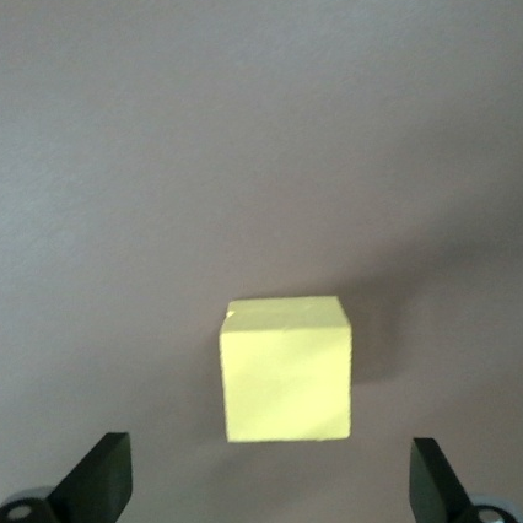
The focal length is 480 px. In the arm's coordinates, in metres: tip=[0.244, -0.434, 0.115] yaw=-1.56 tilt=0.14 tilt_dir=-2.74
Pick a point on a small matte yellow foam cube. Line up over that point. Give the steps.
Small matte yellow foam cube: at (285, 346)
Going straight down, the gripper lands at: (272, 383)
Gap right in the picture ~ 0.007 m
Gap up in the picture ~ 0.018 m
Picture right, in the arm's axes = (cos(yaw), sin(yaw)) = (cos(-1.56), sin(-1.56)) = (0.011, -1.000)
Picture up, in the arm's axes = (-sin(yaw), cos(yaw)) = (1.000, 0.011)
Move = gap right * picture right + gap up * picture up = 0.007 * (0.011, -1.000) + 0.018 * (1.000, 0.011) = (0.018, -0.007) m
New position = tip + move = (0.244, -0.434) + (0.018, -0.007) = (0.262, -0.441) m
Distance to move = sqrt(0.018**2 + (-0.007)**2) = 0.019 m
Already lined up (within 0.02 m)? 0.019 < 0.02, so yes
